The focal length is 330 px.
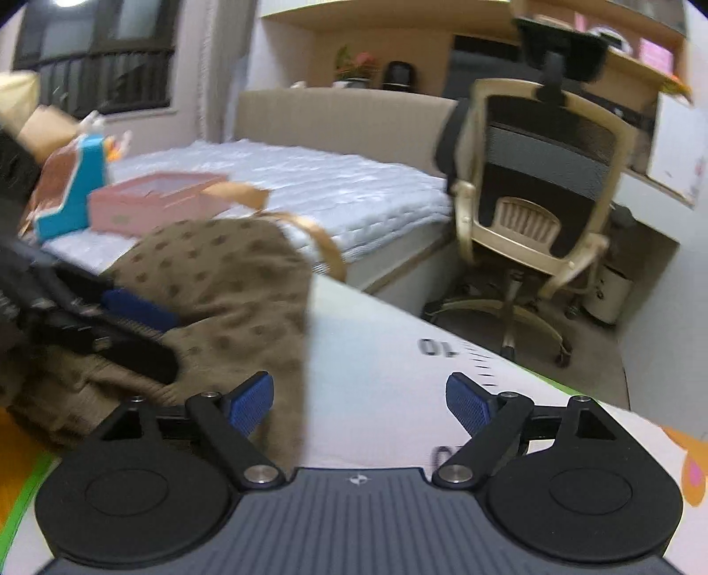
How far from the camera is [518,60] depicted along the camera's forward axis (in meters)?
1.15

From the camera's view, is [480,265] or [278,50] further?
[278,50]

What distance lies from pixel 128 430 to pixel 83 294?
0.16 metres

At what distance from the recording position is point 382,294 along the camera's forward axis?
0.77m

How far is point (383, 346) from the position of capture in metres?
0.25

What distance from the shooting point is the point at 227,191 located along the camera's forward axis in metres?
0.47

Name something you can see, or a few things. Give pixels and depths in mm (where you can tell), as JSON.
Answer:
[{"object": "white quilted cover", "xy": [319, 177]}, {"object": "beige office chair", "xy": [536, 186], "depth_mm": 787}, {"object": "pink box", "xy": [155, 199], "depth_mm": 380}, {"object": "blue toy", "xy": [84, 186], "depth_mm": 397}, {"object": "mat", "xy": [390, 354], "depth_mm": 243}]

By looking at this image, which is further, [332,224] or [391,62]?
[391,62]

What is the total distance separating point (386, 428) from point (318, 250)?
0.35 meters

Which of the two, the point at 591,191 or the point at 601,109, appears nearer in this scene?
the point at 601,109

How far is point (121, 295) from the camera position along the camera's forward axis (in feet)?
0.61

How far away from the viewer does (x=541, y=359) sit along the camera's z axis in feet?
3.54

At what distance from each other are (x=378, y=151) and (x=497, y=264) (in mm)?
726

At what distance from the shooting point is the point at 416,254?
2.789ft

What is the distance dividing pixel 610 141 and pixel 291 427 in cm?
89.6

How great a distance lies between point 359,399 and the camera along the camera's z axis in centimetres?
20.8

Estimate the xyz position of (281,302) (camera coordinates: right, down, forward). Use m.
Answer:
(-0.050, 0.002, 0.212)

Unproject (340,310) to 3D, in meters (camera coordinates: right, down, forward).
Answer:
(-0.016, 0.009, 0.286)
